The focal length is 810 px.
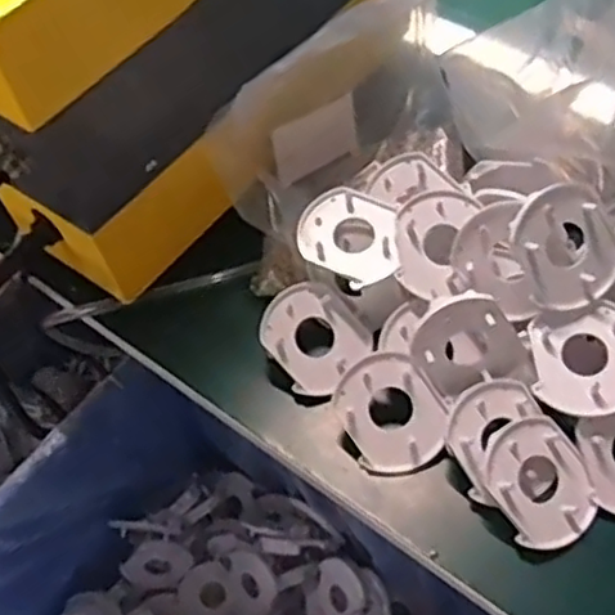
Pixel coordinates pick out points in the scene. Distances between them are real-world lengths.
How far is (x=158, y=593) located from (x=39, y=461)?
214 millimetres

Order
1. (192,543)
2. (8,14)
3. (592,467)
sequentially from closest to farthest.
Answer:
(8,14) < (592,467) < (192,543)

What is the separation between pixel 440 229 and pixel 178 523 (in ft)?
1.469

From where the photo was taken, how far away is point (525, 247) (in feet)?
1.467

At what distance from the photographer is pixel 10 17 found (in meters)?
0.374

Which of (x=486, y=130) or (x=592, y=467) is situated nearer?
(x=592, y=467)

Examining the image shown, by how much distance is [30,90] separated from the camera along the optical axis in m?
0.396

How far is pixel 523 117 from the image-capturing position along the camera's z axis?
0.531 m

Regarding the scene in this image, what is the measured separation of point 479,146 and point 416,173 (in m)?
0.050

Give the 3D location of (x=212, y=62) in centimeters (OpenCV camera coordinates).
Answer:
(-6.6, -17.2, 58.0)

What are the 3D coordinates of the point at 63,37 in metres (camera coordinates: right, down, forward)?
(-0.117, -0.130, 0.401)

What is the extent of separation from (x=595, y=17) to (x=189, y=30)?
10.71 inches

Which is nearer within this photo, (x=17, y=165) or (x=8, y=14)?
(x=8, y=14)

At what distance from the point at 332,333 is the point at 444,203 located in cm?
10.8

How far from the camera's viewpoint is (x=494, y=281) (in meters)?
0.478

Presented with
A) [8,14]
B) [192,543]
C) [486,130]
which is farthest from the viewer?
[192,543]

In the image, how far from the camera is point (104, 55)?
0.424 metres

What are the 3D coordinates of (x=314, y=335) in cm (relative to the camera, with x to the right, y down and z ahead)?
(0.5, 1.8, 52.9)

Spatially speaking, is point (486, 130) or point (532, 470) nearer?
point (532, 470)

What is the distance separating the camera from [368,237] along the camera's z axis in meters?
0.512

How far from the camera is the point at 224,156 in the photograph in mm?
518

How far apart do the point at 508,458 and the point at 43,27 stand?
1.056 ft

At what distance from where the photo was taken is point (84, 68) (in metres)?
0.417
